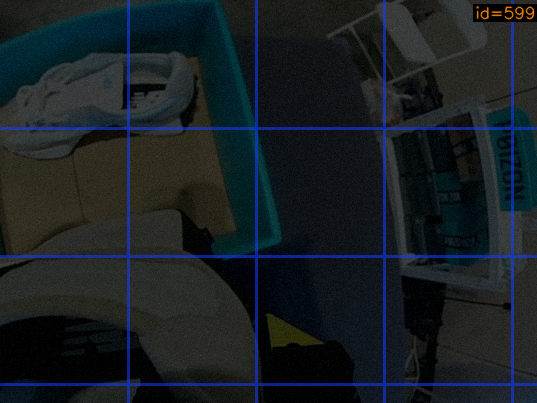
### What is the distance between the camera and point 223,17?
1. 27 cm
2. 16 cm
1

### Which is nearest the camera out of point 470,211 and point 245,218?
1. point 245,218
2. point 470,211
1

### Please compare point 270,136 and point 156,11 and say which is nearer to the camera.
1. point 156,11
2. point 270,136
1

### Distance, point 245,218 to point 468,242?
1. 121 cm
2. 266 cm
1

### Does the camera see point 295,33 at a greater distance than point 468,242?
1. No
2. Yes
2

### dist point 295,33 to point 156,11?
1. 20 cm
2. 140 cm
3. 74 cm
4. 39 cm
2

